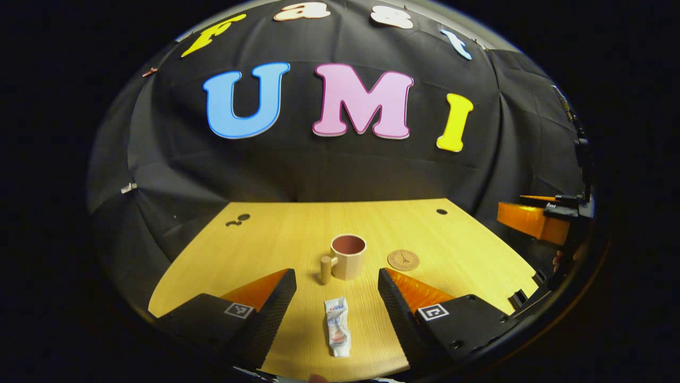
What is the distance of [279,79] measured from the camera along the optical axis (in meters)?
0.41

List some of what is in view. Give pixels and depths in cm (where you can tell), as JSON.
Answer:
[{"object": "toothpaste tube", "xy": [338, 333]}, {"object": "tabletop", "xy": [265, 249], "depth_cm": 43.4}]

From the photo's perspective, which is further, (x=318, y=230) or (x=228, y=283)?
(x=318, y=230)

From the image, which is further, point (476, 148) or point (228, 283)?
point (476, 148)

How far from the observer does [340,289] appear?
324 mm

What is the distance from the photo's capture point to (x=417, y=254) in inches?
16.58

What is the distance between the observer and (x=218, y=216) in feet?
1.87

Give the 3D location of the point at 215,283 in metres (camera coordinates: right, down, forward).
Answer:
(-0.302, 0.247, 0.280)

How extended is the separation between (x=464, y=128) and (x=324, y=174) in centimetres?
66.5

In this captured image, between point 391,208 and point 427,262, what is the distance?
330 mm

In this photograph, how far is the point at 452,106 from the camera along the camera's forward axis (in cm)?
49.3

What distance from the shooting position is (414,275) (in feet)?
1.15

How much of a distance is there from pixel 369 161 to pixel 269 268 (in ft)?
1.72

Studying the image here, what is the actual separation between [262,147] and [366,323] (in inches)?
25.42

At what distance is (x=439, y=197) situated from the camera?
75.4 cm

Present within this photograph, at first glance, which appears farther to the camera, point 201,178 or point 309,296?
point 201,178

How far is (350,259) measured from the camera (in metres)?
0.32

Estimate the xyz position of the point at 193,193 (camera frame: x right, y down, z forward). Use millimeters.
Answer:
(-652, -9, 557)
